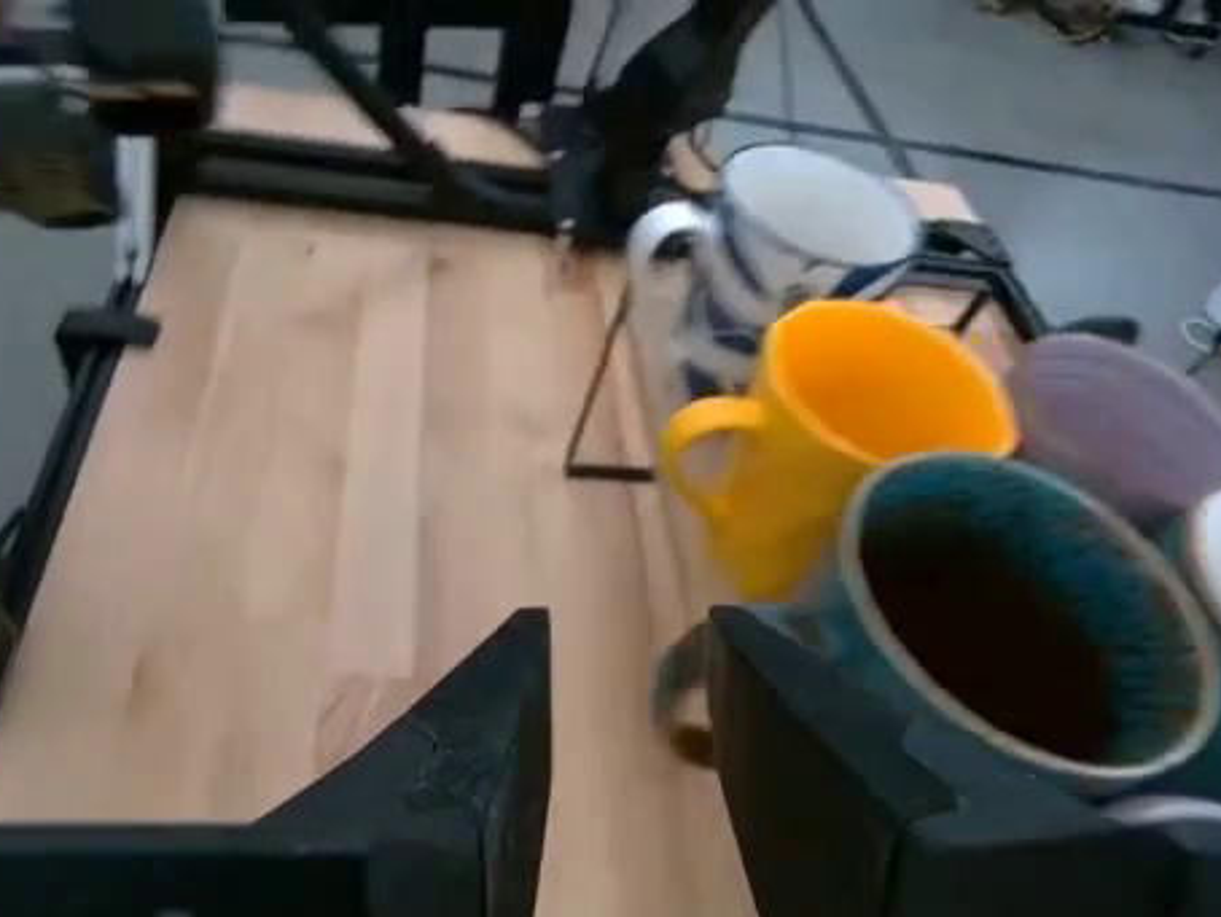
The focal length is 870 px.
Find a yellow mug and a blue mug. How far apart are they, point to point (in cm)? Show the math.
Yellow mug: at (875, 391), depth: about 33.4 cm
Blue mug: at (810, 227), depth: about 33.6 cm
Gap in the image plane: about 6.8 cm
Depth gap = 33.6 - 33.4 = 0.2 cm
Distance = sqrt(gap in the image plane^2 + depth gap^2) = sqrt(6.8^2 + 0.2^2) = 6.8 cm
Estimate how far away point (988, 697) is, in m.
0.27
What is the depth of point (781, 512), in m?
0.30
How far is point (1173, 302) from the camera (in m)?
2.68
